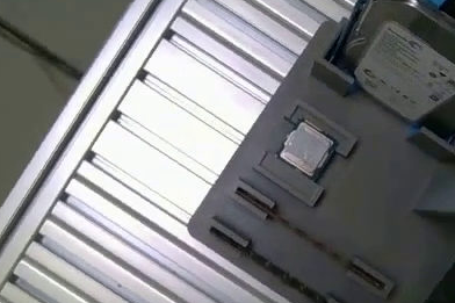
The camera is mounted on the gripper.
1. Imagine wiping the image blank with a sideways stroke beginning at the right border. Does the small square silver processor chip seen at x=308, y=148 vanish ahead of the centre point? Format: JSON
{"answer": "yes"}
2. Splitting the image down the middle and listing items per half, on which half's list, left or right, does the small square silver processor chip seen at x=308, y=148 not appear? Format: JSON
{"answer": "left"}
